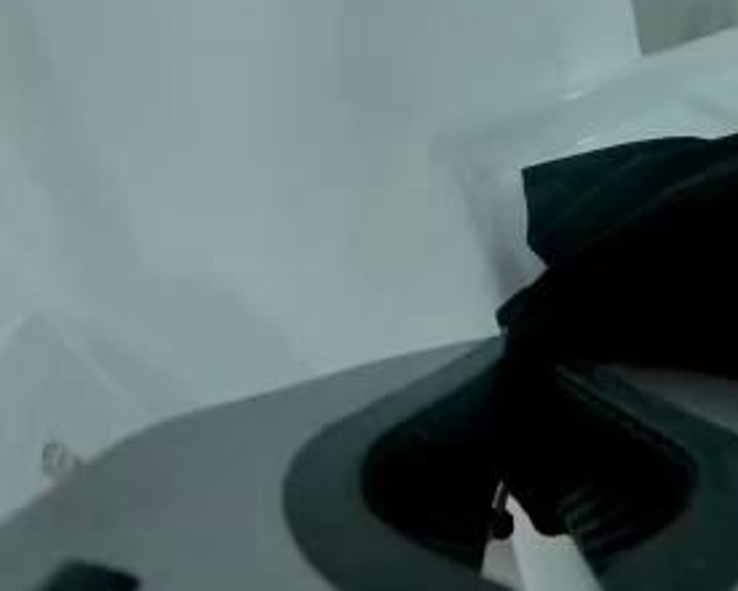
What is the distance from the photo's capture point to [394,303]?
0.56 m

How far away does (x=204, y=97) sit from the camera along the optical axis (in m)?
0.40

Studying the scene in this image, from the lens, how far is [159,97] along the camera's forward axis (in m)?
0.41

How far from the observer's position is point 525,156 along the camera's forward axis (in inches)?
13.95

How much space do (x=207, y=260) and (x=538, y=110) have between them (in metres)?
0.45

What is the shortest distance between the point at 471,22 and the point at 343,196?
23.4cm

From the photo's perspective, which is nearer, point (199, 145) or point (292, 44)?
point (292, 44)

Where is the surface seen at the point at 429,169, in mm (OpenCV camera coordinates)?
(59, -130, 413)

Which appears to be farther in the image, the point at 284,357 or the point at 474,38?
the point at 284,357

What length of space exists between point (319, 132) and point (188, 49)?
6.37 inches

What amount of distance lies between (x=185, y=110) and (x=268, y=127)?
0.10 metres

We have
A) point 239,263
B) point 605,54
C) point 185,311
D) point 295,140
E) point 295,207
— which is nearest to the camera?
point 605,54

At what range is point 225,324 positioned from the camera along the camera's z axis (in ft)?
2.09

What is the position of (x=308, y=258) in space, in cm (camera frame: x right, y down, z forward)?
(-7.4, -4.4, 52.3)

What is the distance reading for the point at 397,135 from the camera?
39.4 centimetres

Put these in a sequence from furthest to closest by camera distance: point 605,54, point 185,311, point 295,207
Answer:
1. point 185,311
2. point 295,207
3. point 605,54

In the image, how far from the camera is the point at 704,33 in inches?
13.72

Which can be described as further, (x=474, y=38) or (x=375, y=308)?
(x=375, y=308)

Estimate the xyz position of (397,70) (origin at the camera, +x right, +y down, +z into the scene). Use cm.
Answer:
(1.6, -20.9, 34.7)

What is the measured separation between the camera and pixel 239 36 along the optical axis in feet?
1.16

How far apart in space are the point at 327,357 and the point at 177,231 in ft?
0.89

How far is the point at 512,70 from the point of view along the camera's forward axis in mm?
325

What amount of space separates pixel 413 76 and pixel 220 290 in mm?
393
